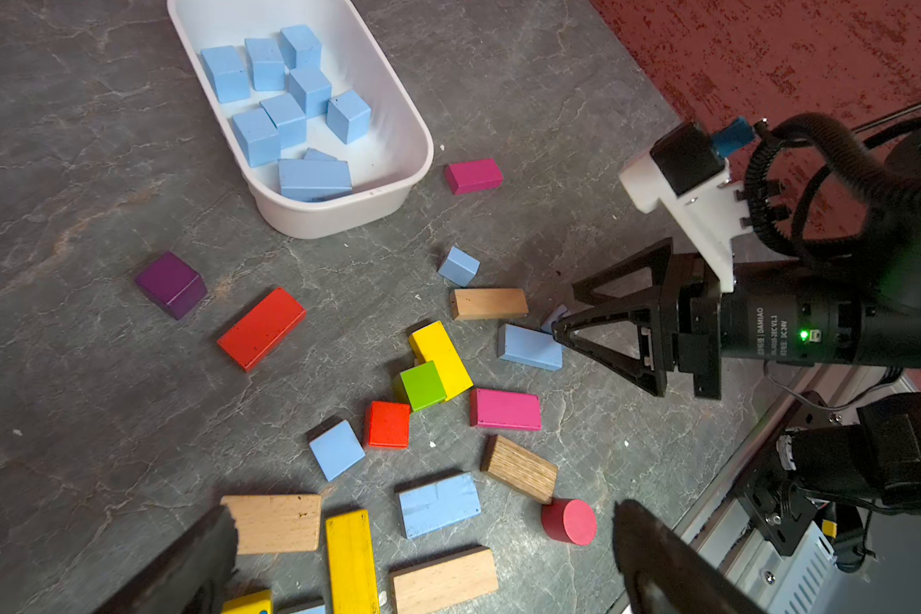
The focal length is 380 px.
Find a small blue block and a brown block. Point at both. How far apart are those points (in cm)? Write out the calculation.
Small blue block: at (442, 502), depth ≈ 28.4 cm
Brown block: at (518, 467), depth ≈ 31.1 cm
Difference across the image ≈ 6.4 cm
Depth difference = 31.1 - 28.4 = 2.7 cm
Total distance = √(difference across the image² + depth difference²) = √(6.4² + 2.7²) = 6.9 cm
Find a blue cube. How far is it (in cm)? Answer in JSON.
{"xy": [253, 126], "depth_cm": 33.3}
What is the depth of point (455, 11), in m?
0.54
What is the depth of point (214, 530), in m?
0.09
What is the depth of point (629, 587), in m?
0.09
